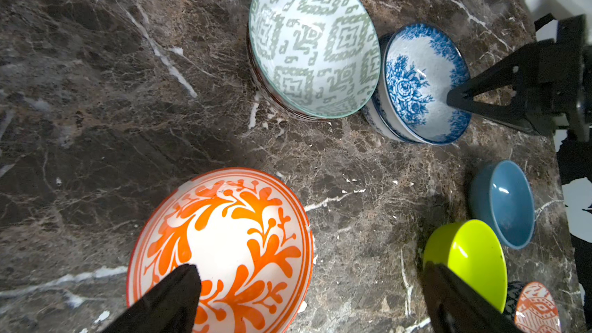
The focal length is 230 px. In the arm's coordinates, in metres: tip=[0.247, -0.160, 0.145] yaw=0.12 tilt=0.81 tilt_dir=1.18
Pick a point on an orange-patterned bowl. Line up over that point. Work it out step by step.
Orange-patterned bowl: at (232, 224)
Where the gripper would land: (247, 234)
Error right in the picture ~ -0.013 m
Error up in the picture ~ 0.009 m
Picture right, in the arm's axes = (cos(yaw), sin(yaw)) = (cos(0.12), sin(0.12)) = (0.993, 0.120)
Picture up, in the arm's axes = (-sin(yaw), cos(yaw)) = (-0.120, 0.993)
Move = error right * picture right + error up * picture up = -0.013 * (0.993, 0.120) + 0.009 * (-0.120, 0.993) = (-0.014, 0.007) m
New position = tip + move = (0.247, -0.160) + (-0.014, 0.007) = (0.233, -0.153) m
Distance to move = sqrt((-0.014)**2 + 0.007**2) = 0.016 m
Lined up already (within 0.02 m)? 0.016 < 0.02, so yes
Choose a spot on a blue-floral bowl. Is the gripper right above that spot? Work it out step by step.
Blue-floral bowl: at (424, 65)
Where the gripper would land: (247, 234)
Error right in the picture ~ 0.181 m
Error up in the picture ~ 0.167 m
Picture right, in the arm's axes = (cos(yaw), sin(yaw)) = (cos(0.12), sin(0.12)) = (0.993, 0.120)
Picture up, in the arm's axes = (-sin(yaw), cos(yaw)) = (-0.120, 0.993)
Move = error right * picture right + error up * picture up = 0.181 * (0.993, 0.120) + 0.167 * (-0.120, 0.993) = (0.160, 0.188) m
New position = tip + move = (0.247, -0.160) + (0.160, 0.188) = (0.407, 0.028) m
Distance to move = sqrt(0.160**2 + 0.188**2) = 0.247 m
Lined up (within 0.02 m)? 0.247 >= 0.02, so no
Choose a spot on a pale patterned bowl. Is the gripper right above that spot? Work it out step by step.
Pale patterned bowl: at (313, 34)
Where the gripper would land: (247, 234)
Error right in the picture ~ 0.048 m
Error up in the picture ~ 0.175 m
Picture right, in the arm's axes = (cos(yaw), sin(yaw)) = (cos(0.12), sin(0.12)) = (0.993, 0.120)
Picture up, in the arm's axes = (-sin(yaw), cos(yaw)) = (-0.120, 0.993)
Move = error right * picture right + error up * picture up = 0.048 * (0.993, 0.120) + 0.175 * (-0.120, 0.993) = (0.027, 0.180) m
New position = tip + move = (0.247, -0.160) + (0.027, 0.180) = (0.274, 0.020) m
Distance to move = sqrt(0.027**2 + 0.180**2) = 0.182 m
Lined up (within 0.02 m)? 0.182 >= 0.02, so no
